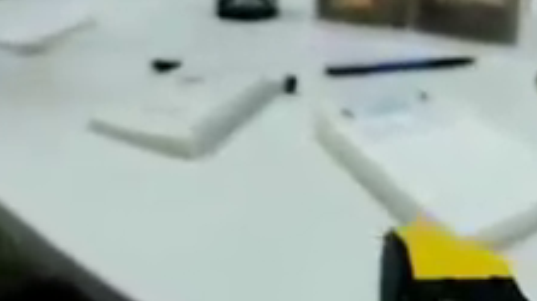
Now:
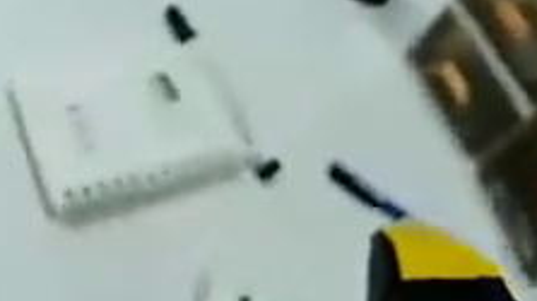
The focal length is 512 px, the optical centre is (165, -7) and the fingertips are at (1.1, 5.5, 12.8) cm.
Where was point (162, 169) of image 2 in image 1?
[236, 98]
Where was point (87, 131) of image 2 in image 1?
[168, 109]
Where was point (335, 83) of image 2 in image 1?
[287, 47]
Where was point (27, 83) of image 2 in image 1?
[105, 115]
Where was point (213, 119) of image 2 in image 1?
[237, 75]
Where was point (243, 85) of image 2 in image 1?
[235, 69]
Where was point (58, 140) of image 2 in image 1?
[155, 120]
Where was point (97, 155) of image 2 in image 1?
[191, 111]
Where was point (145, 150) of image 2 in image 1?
[216, 98]
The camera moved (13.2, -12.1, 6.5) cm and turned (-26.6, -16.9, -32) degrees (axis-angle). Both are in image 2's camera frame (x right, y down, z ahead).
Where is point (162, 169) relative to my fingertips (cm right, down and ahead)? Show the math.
Match in image 1: (236, 98)
Lens distortion: small
Without the rotation = (236, 98) rotated by (26.6, 16.9, 32) degrees = (389, -66)
Shift in y = -66 - 169 = -235 px
Pixels from centre = -66 - (-7) = -59 px
Depth = (focal length * move down - pixels from centre * move ahead) / shift = (512 * (-12.1) - (-59) * 6.5) / (-235) = (-6195.2 - (-383.5)) / (-235) = -5811.7 / (-235) = 24.7 cm
Right of the camera: about -0.2 cm
Down from the camera: about 8.9 cm
Offset = (right, down, depth) - fingertips = (-0.2, 8.9, 24.7) - (1.1, 5.5, 12.8) = (-1.3, 3.4, 11.9) cm
Would the fingertips close on that exact spot? no
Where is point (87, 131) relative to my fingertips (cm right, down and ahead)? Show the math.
Match in image 1: (168, 109)
Lens distortion: small
Without the rotation = (168, 109) rotated by (26.6, 16.9, 32) degrees = (321, -95)
Shift in x = 321 - 87 = 234 px
Pixels from centre = 321 - 165 = 156 px
Depth = (focal length * move right - pixels from centre * move ahead) / shift = (512 * 13.2 - 156 * 6.5) / 234 = (6758.4 - 1014) / 234 = 5744.4 / 234 = 24.5 cm
Right of the camera: about -3.9 cm
Down from the camera: about 6.9 cm
Offset = (right, down, depth) - fingertips = (-3.9, 6.9, 24.5) - (1.1, 5.5, 12.8) = (-5.0, 1.4, 11.7) cm
Would the fingertips close on that exact spot? no
